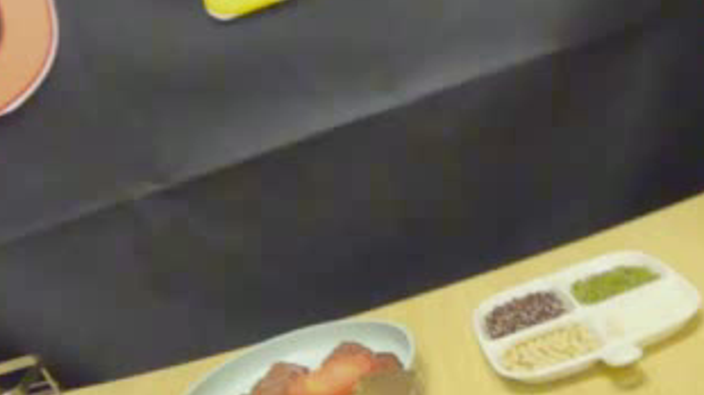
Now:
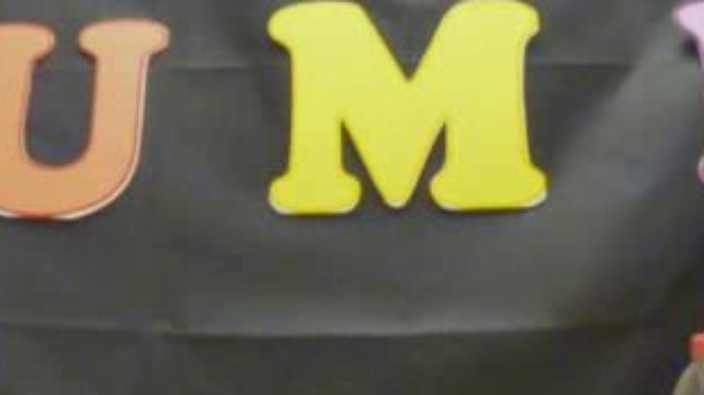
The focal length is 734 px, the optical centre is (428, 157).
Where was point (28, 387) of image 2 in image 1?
[36, 307]
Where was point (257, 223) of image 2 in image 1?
[204, 39]
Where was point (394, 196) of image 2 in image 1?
out of view
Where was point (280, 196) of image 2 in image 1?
[217, 2]
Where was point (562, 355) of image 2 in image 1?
[578, 91]
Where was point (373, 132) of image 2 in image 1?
out of view
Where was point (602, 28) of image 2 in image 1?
out of view
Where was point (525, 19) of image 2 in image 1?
out of view
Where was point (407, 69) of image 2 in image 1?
out of view
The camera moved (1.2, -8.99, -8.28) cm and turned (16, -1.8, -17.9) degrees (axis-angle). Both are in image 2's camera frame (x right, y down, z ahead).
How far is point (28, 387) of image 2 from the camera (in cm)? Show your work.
Same point in image 1: (36, 307)
Lens distortion: too large to triangulate
Estimated depth ≈ 81.8 cm
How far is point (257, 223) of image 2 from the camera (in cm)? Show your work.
Same point in image 1: (204, 39)
Lens distortion: too large to triangulate
Estimated depth ≈ 90.9 cm
